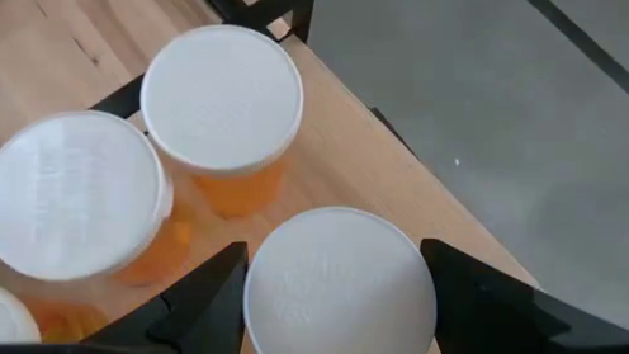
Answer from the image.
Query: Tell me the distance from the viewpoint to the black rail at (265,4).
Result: About 6.6 in.
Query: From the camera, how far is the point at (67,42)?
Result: 13.5 in, roughly.
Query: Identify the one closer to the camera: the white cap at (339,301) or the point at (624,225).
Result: I'd say the white cap at (339,301).
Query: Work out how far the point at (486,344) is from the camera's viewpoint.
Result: Somewhere near 2.9 in.
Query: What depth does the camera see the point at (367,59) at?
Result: The point at (367,59) sits about 54.3 in away.
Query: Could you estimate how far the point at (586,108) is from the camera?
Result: I'd estimate 56.2 in.
